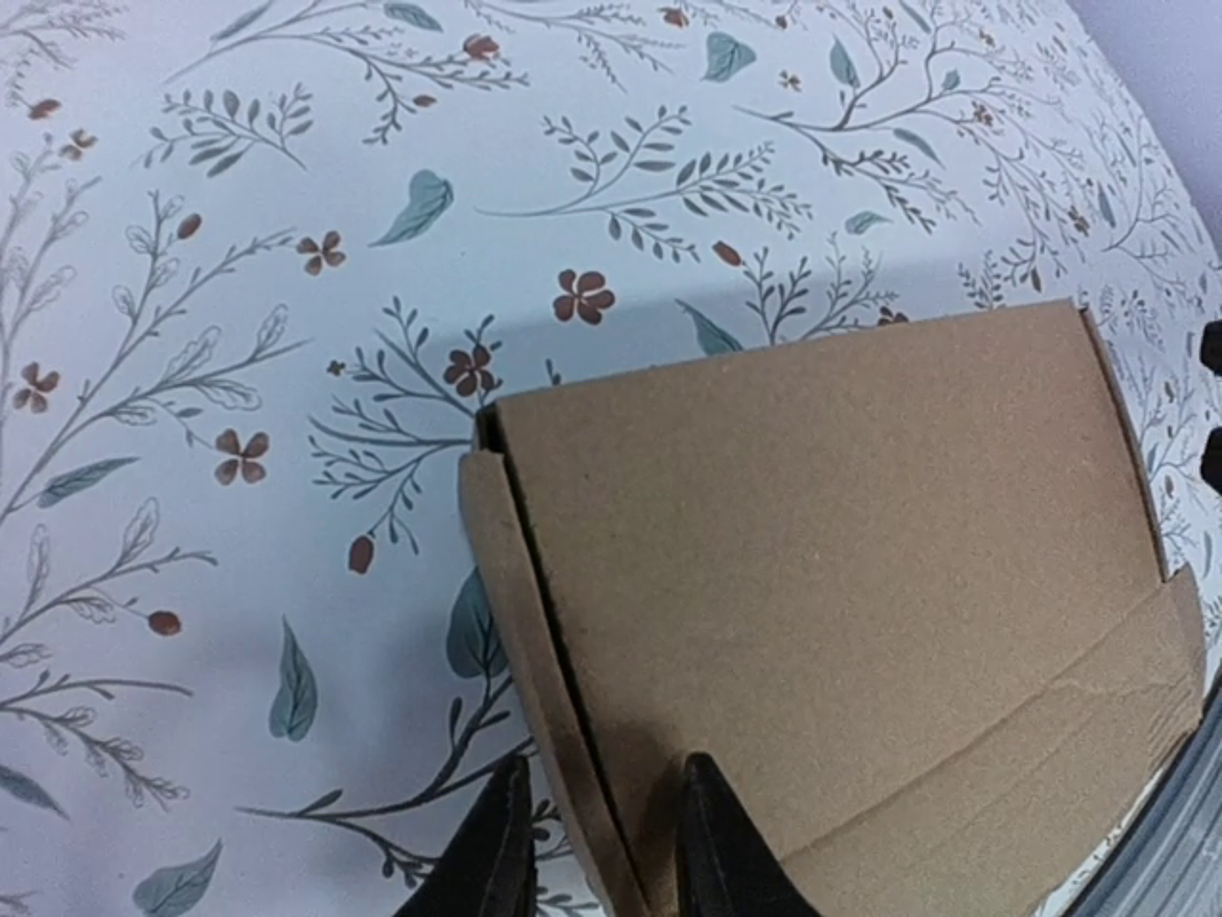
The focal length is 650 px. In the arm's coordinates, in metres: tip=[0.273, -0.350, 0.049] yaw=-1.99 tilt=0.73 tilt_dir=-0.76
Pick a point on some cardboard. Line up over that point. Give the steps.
Cardboard: at (850, 564)
Where the gripper would land: (606, 785)
Offset right in the picture ≈ 0.045 m
Offset up in the picture ≈ 0.035 m
Picture right, in the arm's axes = (cos(yaw), sin(yaw)) = (cos(-1.99), sin(-1.99)) = (-0.407, -0.913)
Picture up, in the arm's axes = (-sin(yaw), cos(yaw)) = (0.913, -0.407)
Move = offset right × picture right + offset up × picture up = 0.045 × (-0.407, -0.913) + 0.035 × (0.913, -0.407) = (0.014, -0.055) m
New position = tip + move = (0.273, -0.350) + (0.014, -0.055) = (0.287, -0.405) m
Length of the move = √(0.014² + (-0.055)²) = 0.057 m
Lined up before moving (within 0.02 m)? 0.057 ≥ 0.02, so no
